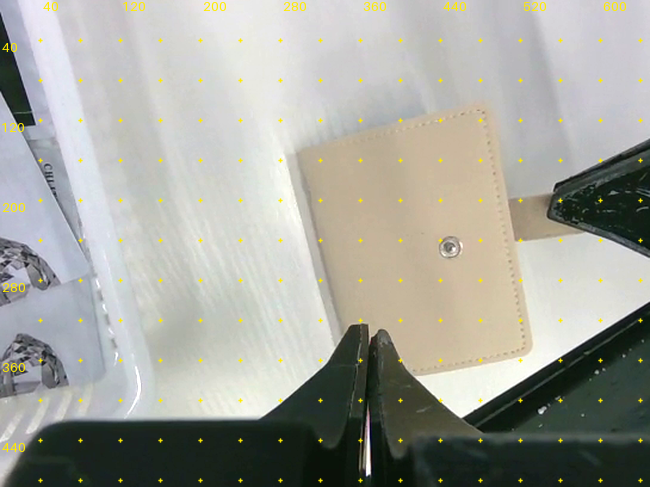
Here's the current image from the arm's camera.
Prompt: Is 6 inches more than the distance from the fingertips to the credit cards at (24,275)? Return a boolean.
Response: True

